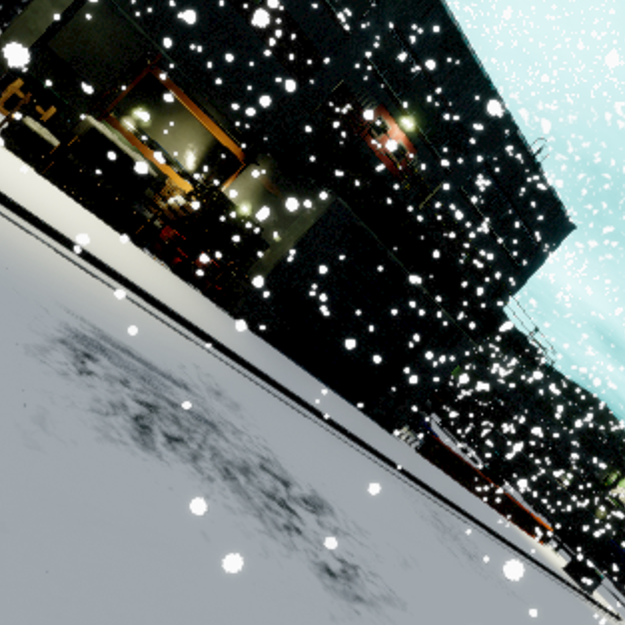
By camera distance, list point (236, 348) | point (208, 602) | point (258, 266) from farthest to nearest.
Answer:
point (258, 266) → point (236, 348) → point (208, 602)

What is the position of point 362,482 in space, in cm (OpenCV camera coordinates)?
(125, 406, 1498)

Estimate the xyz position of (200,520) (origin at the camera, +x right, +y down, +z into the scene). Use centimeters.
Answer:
(-119, 233, 727)

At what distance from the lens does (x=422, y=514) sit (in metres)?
17.0

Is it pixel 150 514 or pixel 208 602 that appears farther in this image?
pixel 150 514

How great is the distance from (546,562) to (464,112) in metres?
21.3

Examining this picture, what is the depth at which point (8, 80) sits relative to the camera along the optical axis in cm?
1598

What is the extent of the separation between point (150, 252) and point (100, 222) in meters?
2.02

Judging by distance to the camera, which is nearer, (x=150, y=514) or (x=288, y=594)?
(x=150, y=514)

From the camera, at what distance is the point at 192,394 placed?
36.8ft

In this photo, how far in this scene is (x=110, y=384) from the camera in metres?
8.96

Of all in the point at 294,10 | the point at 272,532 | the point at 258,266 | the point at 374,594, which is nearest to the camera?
the point at 272,532

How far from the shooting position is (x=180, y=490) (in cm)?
759

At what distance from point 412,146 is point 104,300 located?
20522 millimetres

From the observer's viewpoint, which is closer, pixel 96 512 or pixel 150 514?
pixel 96 512

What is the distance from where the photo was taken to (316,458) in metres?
13.7

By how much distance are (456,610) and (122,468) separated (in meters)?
7.44

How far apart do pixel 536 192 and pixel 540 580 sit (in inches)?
794

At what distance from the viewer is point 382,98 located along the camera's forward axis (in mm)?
28161

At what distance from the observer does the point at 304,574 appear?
794 cm

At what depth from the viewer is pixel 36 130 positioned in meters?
16.7

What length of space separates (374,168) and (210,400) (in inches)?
647

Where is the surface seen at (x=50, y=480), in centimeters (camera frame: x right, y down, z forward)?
(-221, 148, 593)
